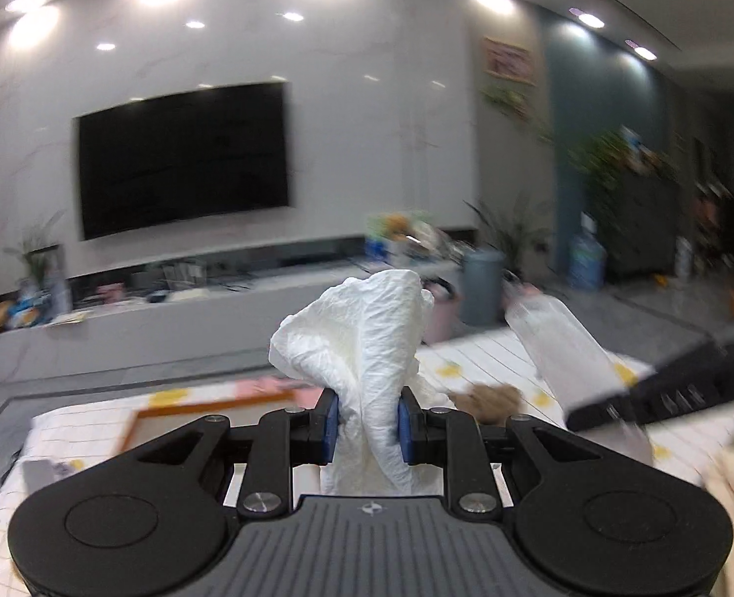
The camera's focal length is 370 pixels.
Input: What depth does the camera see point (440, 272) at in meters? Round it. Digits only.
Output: 1.9
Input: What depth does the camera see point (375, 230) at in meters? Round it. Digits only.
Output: 2.1
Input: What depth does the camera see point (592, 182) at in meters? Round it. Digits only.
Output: 2.4
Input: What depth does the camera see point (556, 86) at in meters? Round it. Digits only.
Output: 2.2
